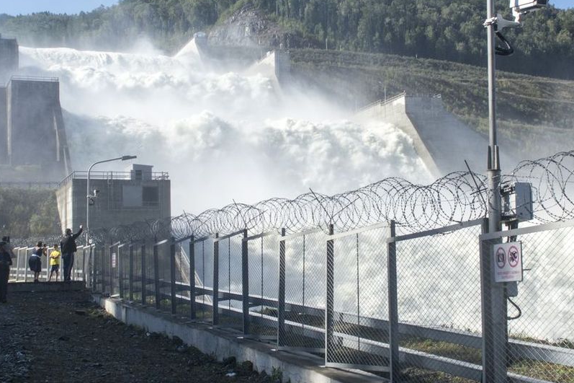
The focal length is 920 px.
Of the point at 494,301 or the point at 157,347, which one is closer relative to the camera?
the point at 494,301

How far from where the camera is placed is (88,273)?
3080 cm

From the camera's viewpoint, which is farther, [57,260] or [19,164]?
[19,164]

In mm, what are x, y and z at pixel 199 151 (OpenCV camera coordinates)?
(-6902, -3141, 72620)

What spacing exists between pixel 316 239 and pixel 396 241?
2.92 meters

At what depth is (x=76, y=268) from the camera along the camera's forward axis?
36.8 metres

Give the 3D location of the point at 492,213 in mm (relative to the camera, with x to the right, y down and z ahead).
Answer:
(1660, 174, 7379)

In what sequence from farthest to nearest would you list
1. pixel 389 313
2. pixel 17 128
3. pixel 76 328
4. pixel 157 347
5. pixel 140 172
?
pixel 17 128, pixel 140 172, pixel 76 328, pixel 157 347, pixel 389 313

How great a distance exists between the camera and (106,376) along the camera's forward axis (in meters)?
11.9

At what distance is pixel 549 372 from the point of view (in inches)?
360

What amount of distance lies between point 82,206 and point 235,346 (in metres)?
44.4

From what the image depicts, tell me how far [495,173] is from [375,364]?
8.39 ft

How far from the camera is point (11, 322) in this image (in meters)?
19.0

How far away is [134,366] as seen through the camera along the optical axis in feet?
42.8

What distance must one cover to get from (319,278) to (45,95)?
6544 centimetres

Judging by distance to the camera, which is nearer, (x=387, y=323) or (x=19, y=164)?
(x=387, y=323)

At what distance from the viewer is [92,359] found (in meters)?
13.8

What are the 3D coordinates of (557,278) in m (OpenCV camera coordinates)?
(7.56, 2.44, 25.64)

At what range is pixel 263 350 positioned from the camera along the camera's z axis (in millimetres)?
11632

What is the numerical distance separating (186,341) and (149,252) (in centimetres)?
1098

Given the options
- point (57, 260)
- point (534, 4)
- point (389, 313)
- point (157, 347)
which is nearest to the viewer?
point (389, 313)

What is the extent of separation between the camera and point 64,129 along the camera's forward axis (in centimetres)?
7564

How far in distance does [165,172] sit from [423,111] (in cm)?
2196
